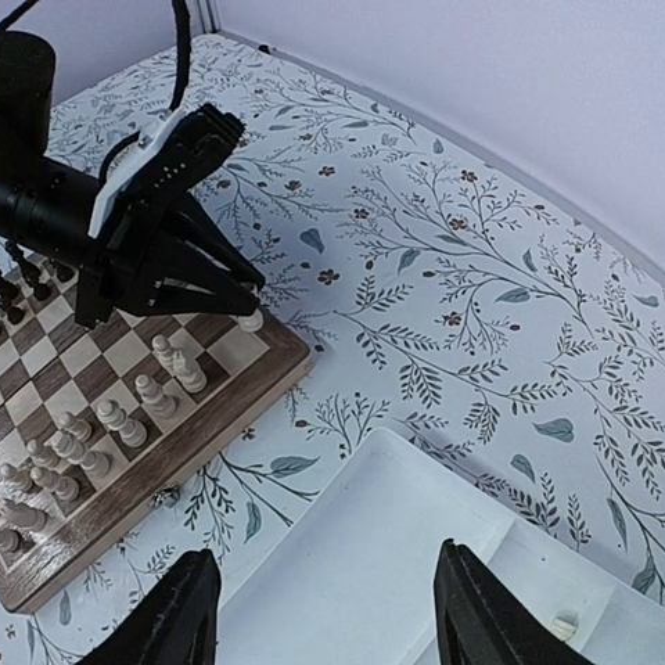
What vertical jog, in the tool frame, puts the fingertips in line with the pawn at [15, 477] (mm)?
down by 117

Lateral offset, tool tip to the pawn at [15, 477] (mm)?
left by 206

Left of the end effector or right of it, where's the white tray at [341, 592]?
right

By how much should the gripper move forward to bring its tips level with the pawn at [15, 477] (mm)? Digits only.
137

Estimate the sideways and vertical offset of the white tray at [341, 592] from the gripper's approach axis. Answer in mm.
right by 13, down by 165

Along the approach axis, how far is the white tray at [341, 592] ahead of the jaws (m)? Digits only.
0.10

